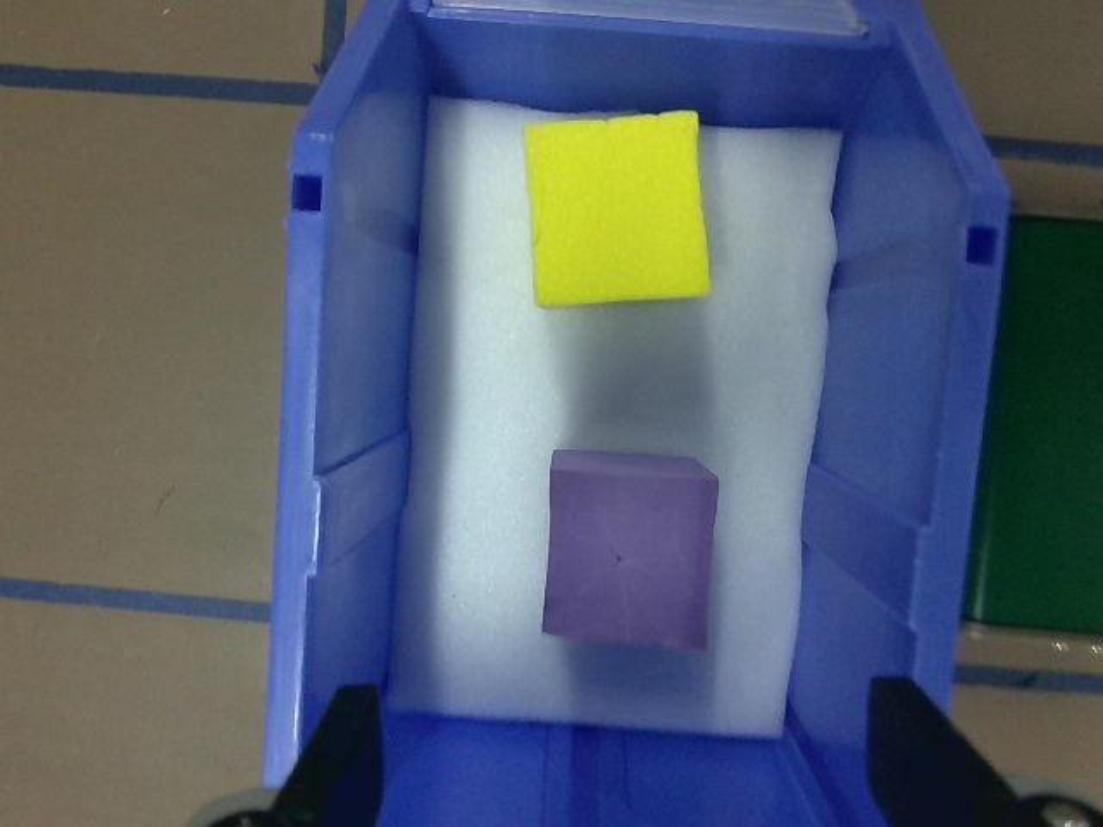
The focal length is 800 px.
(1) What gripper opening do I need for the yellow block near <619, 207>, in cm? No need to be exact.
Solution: 6cm wide.
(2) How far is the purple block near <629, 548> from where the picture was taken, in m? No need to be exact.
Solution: The camera is 0.27m from the purple block near <629, 548>.
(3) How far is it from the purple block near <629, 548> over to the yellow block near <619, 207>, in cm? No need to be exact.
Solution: I get 12cm.
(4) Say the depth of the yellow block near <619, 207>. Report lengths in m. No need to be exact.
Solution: Looks like 0.27m.
